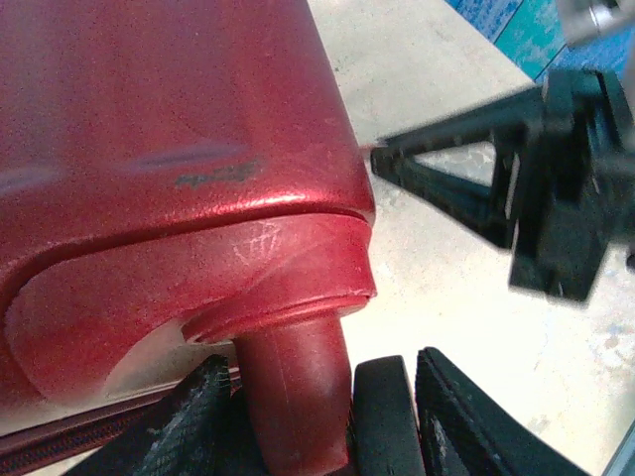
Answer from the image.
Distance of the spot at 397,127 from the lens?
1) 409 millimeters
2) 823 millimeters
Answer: 1
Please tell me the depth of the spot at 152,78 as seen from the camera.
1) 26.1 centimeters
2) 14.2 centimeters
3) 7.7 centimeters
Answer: 3
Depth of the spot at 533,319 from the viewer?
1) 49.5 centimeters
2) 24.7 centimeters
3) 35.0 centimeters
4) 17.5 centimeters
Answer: 3
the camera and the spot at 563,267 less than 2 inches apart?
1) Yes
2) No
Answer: 2
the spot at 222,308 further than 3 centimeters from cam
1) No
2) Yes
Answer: 2
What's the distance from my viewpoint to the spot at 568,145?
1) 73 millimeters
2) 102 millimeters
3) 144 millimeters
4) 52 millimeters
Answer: 3
